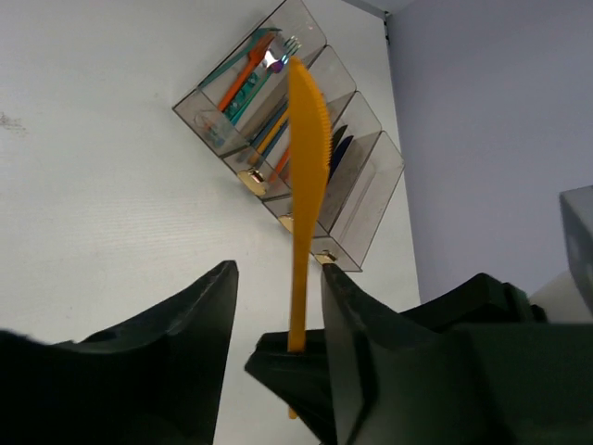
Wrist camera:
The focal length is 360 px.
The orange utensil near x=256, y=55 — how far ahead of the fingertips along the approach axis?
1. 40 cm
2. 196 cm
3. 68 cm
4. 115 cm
1
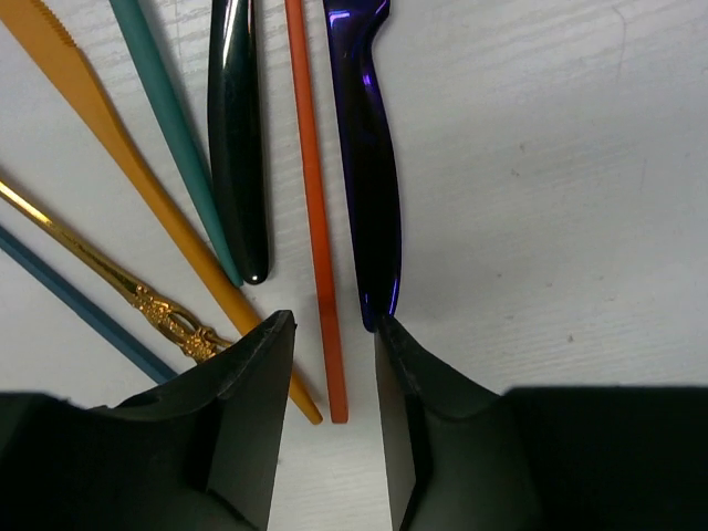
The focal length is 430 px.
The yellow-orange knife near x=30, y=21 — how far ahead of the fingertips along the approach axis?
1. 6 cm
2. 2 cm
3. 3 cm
1
